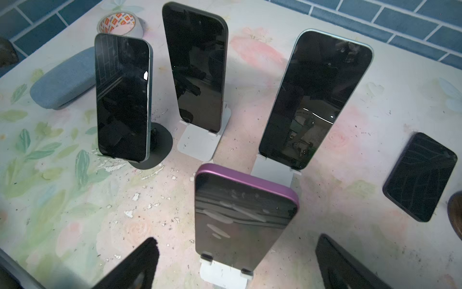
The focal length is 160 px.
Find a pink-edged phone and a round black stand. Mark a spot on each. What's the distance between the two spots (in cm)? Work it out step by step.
Pink-edged phone: pixel (246, 208), depth ≈ 11.3 cm
Round black stand: pixel (161, 135), depth ≈ 30.3 cm
Difference across the image ≈ 15.8 cm
Depth difference = 30.3 - 11.3 = 19.0 cm
Total distance = √(difference across the image² + depth difference²) = √(15.8² + 19.0²) = 24.7 cm
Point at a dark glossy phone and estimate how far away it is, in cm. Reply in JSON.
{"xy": [122, 54], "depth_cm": 19.8}
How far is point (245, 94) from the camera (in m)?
0.34
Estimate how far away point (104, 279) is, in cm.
6.6
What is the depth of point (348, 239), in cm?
24.9
